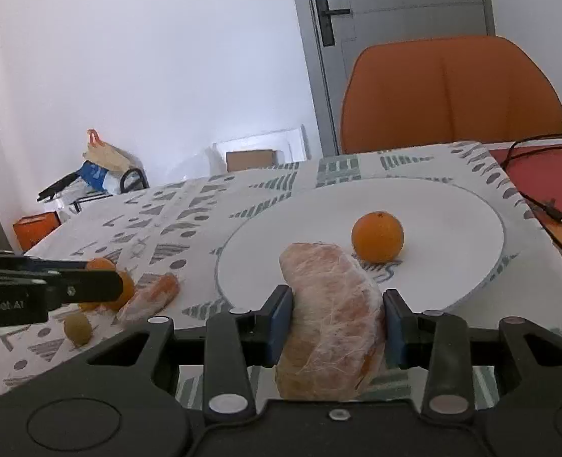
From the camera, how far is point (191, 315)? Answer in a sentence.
I'd say 28.4 cm.
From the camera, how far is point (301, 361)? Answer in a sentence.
I'd say 11.6 cm.
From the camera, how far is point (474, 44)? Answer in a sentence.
I'd say 67.5 cm.
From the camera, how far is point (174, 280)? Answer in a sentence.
I'd say 31.9 cm.
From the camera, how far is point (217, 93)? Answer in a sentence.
I'd say 174.2 cm.
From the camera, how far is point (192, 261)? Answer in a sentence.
I'd say 36.2 cm.
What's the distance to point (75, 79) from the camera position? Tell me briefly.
About 184.4 cm.
